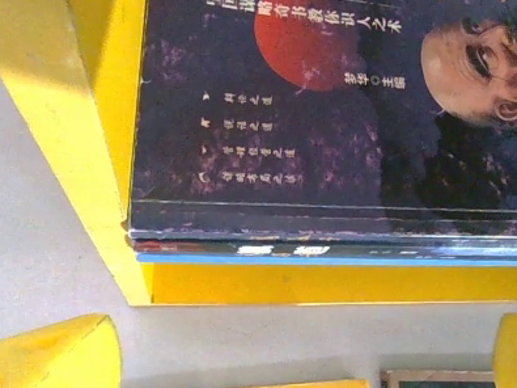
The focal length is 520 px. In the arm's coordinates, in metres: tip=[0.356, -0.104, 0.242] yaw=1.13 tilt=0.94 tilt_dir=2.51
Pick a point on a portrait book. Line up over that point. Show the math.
Portrait book: at (403, 58)
Spot straight below the gripper: (212, 385)
Gap right in the image ~ 0.043 m
Gap up in the image ~ 0.094 m
Image right, in the arm's axes = (cos(yaw), sin(yaw)) = (cos(1.13), sin(1.13)) = (0.427, 0.904)
Image up, in the arm's axes = (-sin(yaw), cos(yaw)) = (-0.904, 0.427)
Move = gap right * image right + gap up * image up = 0.043 * (0.427, 0.904) + 0.094 * (-0.904, 0.427) = (-0.067, 0.079) m
Target = tip + move = (0.356, -0.104) + (-0.067, 0.079) = (0.289, -0.025) m
Length of the move = sqrt((-0.067)**2 + 0.079**2) = 0.104 m
Lined up to begin with (within 0.02 m)? 0.104 >= 0.02, so no
